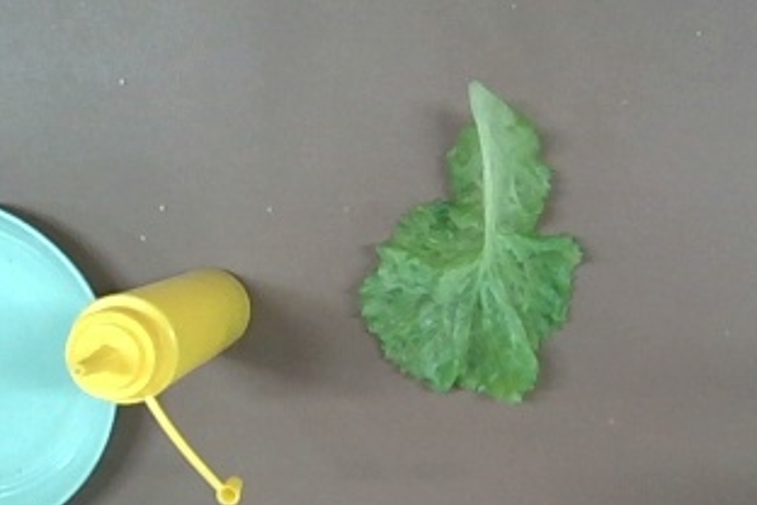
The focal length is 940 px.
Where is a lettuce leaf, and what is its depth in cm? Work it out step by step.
Location: (479, 265)
Edge pixels: (420, 380), (545, 160)
Size in pixels = sqrt((545 - 420)^2 + (380 - 160)^2) = 253 px
Real size: about 14.2 cm
Distance from the camera = focal length * real size / size in pixels = 940 * 14.2 / 253 = 52.8 cm
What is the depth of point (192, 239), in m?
0.531
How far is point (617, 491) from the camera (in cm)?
55.2
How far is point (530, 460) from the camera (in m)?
0.550
